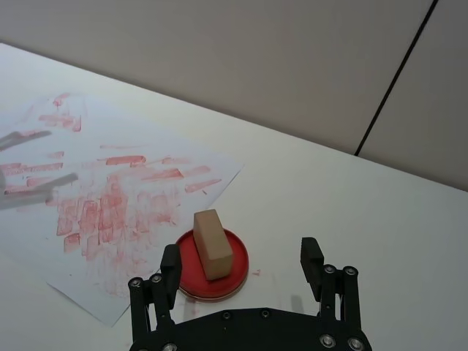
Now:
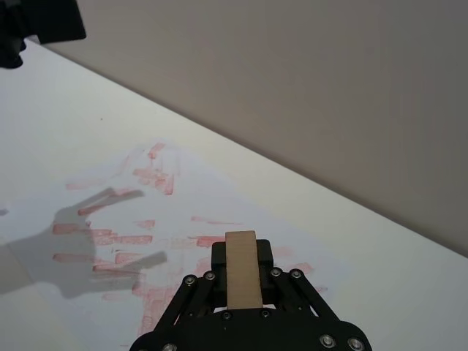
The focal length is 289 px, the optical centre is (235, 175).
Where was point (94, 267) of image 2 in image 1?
[5, 191]
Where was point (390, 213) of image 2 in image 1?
[278, 125]
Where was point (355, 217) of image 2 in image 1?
[248, 132]
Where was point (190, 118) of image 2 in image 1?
[96, 71]
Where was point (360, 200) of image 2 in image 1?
[254, 120]
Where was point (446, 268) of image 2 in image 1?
[320, 157]
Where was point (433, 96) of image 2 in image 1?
[284, 14]
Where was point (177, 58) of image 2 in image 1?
[69, 11]
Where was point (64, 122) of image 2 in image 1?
out of view
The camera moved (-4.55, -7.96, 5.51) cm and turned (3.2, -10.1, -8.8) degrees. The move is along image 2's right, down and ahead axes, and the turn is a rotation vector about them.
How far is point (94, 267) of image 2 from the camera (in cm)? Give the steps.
In image 1: (5, 191)
Lens distortion: small
With the camera's turn undone = (5, 191) rotated by (-3.2, 10.1, 8.8) degrees = (77, 177)
Disparity in y = 177 - 267 = -90 px
Pixels from centre = 177 - 175 = 2 px
Depth = (focal length * move down - pixels from centre * move ahead) / disparity = (289 * (-7.96) - 2 * 5.51) / (-90) = (-2300.44 - 11.02) / (-90) = -2311.46 / (-90) = 25.7 cm
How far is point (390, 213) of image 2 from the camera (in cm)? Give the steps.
In image 1: (278, 125)
Lens distortion: small
With the camera's turn undone = (278, 125) rotated by (-3.2, 10.1, 8.8) degrees = (338, 151)
Disparity in y = 151 - 213 = -62 px
Pixels from centre = 151 - 175 = -24 px
Depth = (focal length * move down - pixels from centre * move ahead) / disparity = (289 * (-7.96) - (-24) * 5.51) / (-62) = (-2300.44 - (-132.24)) / (-62) = -2168.2 / (-62) = 35.0 cm
